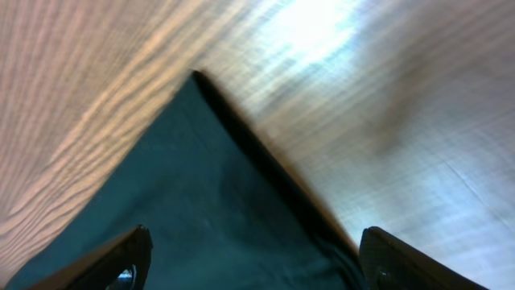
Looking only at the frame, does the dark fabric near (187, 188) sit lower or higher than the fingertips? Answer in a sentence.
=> In the frame, the dark fabric near (187, 188) appears higher than the fingertips.
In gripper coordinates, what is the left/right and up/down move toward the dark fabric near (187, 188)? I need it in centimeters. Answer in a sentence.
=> Move the gripper 4.7cm to the left and 3.1cm down.
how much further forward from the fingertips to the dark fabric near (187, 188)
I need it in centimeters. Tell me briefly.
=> Around 7.9cm forward.
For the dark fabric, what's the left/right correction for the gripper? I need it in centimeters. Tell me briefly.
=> Looks like 4.7cm to the left.
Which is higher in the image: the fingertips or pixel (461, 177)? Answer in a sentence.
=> Pixel (461, 177) is higher in the image.
